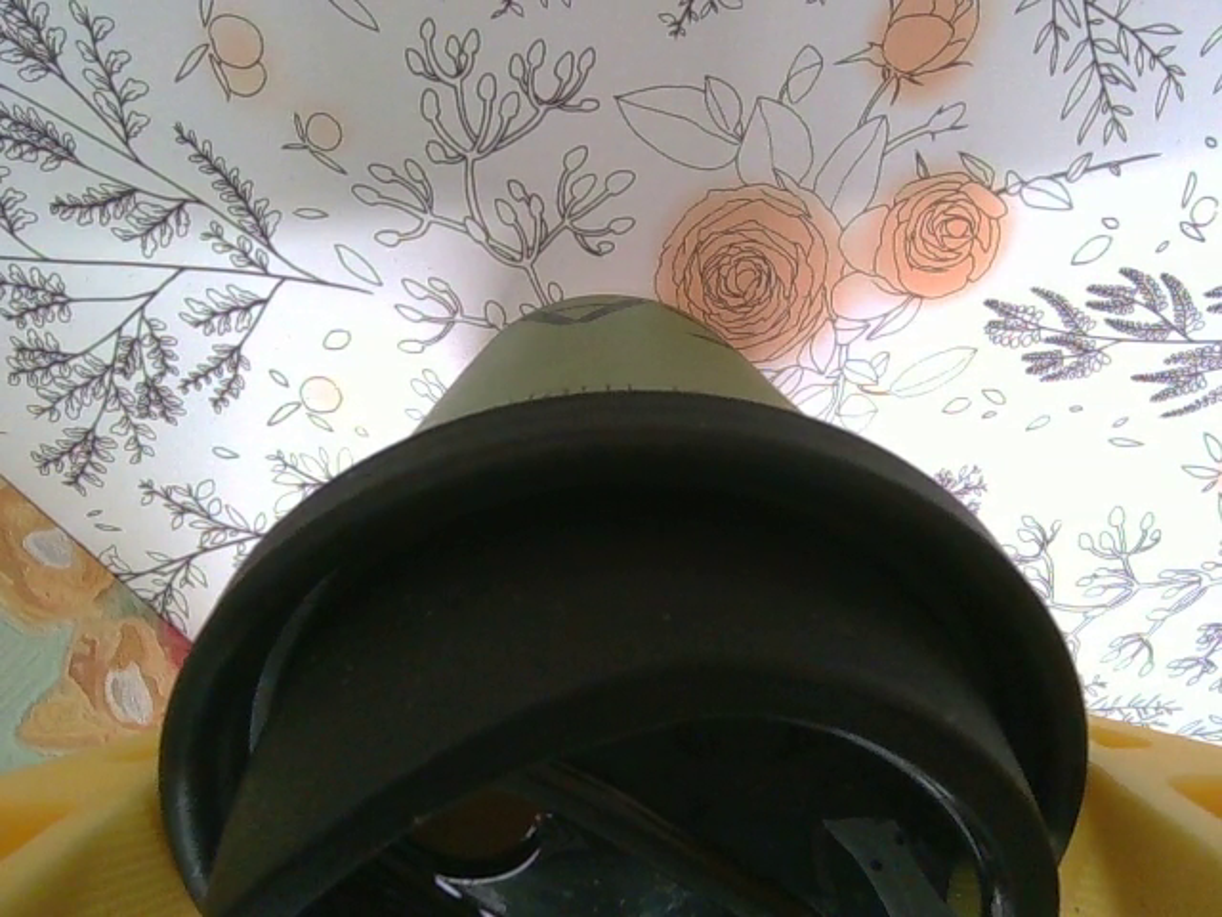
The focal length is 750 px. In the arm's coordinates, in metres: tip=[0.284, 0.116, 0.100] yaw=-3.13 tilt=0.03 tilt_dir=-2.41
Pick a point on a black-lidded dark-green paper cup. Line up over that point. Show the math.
Black-lidded dark-green paper cup: pixel (631, 574)
Going straight down, the gripper lands at: (626, 742)
Gap right in the picture: about 0.000 m
Gap up in the picture: about 0.038 m
Picture right, in the arm's axes = (cos(yaw), sin(yaw)) = (cos(-3.13), sin(-3.13)) = (-1.000, -0.012)
Picture up, in the arm's axes = (-sin(yaw), cos(yaw)) = (0.012, -1.000)
Move = gap right * picture right + gap up * picture up = 0.000 * (-1.000, -0.012) + 0.038 * (0.012, -1.000) = (0.000, -0.038) m
New position = tip + move = (0.284, 0.116) + (0.000, -0.038) = (0.284, 0.078) m
Distance to move = sqrt(0.000^2 + (-0.038)^2) = 0.038 m
Lined up before moving (within 0.02 m)? 0.038 >= 0.02, so no
